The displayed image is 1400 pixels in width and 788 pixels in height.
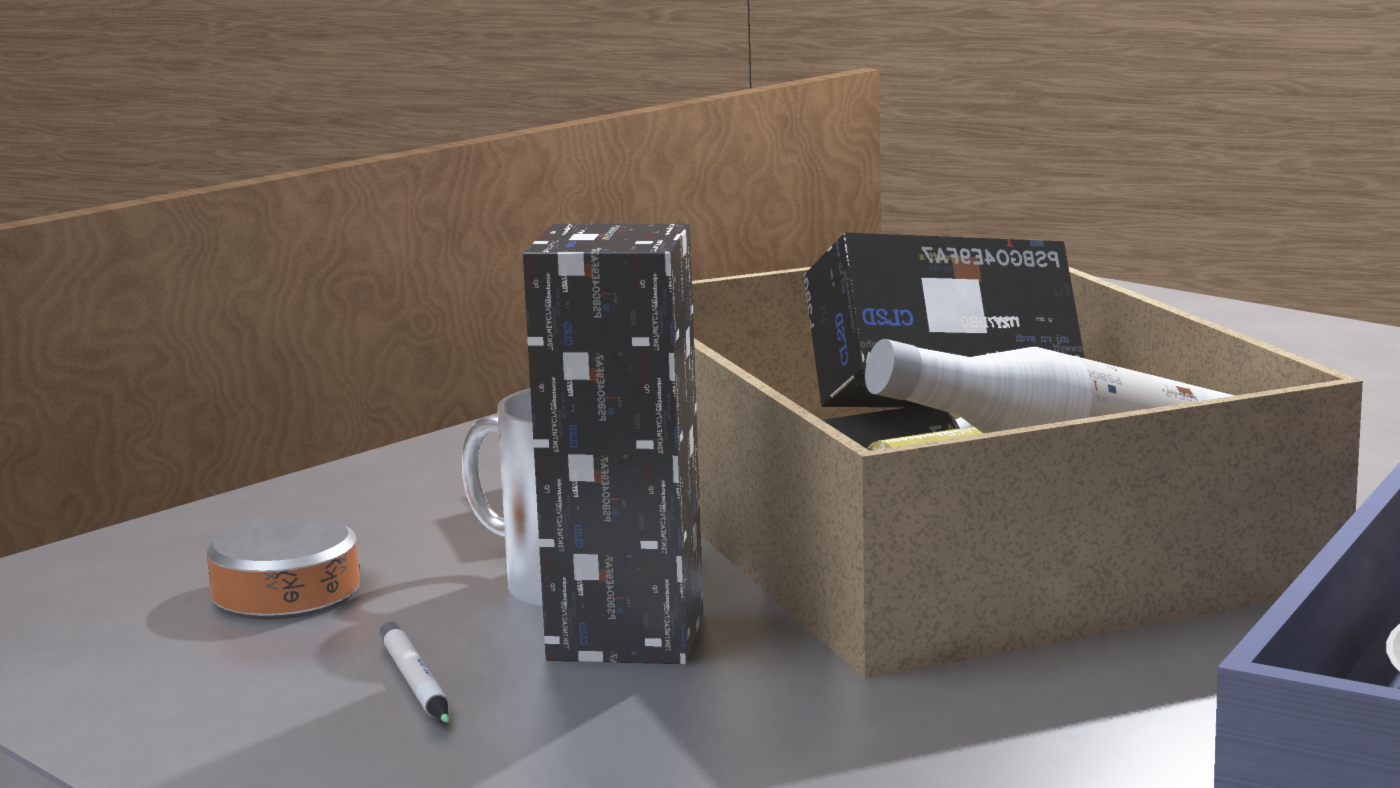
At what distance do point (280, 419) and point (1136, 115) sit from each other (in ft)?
7.747

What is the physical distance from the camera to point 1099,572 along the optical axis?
116.1cm

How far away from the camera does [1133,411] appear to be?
1.151 metres

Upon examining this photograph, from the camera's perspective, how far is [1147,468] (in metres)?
1.155

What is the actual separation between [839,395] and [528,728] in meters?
0.343

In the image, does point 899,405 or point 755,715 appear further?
point 899,405

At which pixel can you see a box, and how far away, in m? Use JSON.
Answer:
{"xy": [615, 441], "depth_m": 1.120}

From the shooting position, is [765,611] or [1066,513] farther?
[765,611]

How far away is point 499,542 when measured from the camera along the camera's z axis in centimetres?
134.1

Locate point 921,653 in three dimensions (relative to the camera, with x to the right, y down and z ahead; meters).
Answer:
(0.115, 0.135, 1.134)

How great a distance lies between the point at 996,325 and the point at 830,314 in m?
0.101

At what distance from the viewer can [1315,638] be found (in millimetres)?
1037

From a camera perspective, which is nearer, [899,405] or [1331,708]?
[1331,708]

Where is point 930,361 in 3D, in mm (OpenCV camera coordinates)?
(123, -17, 1164)

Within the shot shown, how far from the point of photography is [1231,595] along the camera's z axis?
3.925 ft

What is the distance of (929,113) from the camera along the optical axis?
387.6cm

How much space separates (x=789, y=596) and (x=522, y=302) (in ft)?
2.234

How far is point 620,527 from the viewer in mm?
1133
